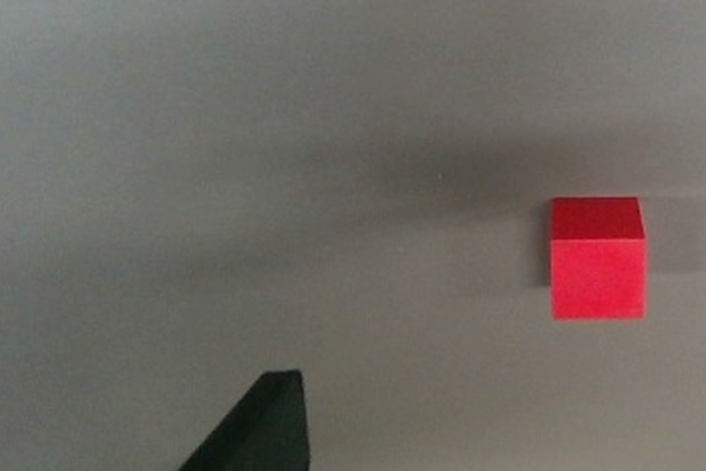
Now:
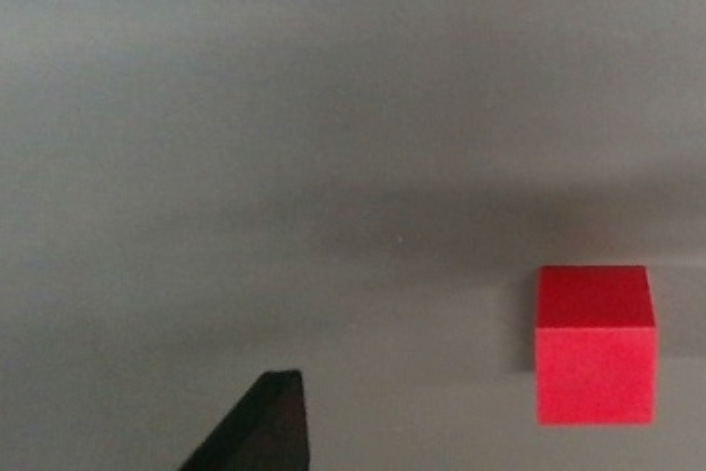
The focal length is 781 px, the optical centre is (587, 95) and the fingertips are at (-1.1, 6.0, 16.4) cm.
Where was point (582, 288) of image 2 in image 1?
[584, 216]
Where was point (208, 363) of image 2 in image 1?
[242, 282]
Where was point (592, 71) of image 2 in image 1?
[590, 38]
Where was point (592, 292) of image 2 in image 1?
[593, 219]
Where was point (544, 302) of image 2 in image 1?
[553, 228]
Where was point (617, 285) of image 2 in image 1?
[614, 213]
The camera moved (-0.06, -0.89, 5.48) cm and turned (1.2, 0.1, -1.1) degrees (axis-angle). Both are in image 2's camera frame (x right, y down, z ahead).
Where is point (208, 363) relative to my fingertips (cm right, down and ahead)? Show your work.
In image 1: (242, 282)
Lens distortion: small
Corrected for the turn = (242, 282) rotated by (-1.2, -0.1, 1.1) degrees = (235, 293)
Disparity in y = 293 - 363 = -70 px
Pixels from centre = 293 - 95 = 198 px
Depth = (focal length * move down - pixels from centre * move ahead) / disparity = (781 * (-0.89) - 198 * 5.48) / (-70) = (-695.09 - 1085.04) / (-70) = -1780.13 / (-70) = 25.4 cm
Right of the camera ≈ -12.5 cm
Down from the camera ≈ 8.8 cm
From the fingertips = (right, down, depth) - fingertips = (-12.5, 8.8, 25.4) - (-1.1, 6.0, 16.4) = (-11.4, 2.8, 9.0) cm
Between the fingers? no
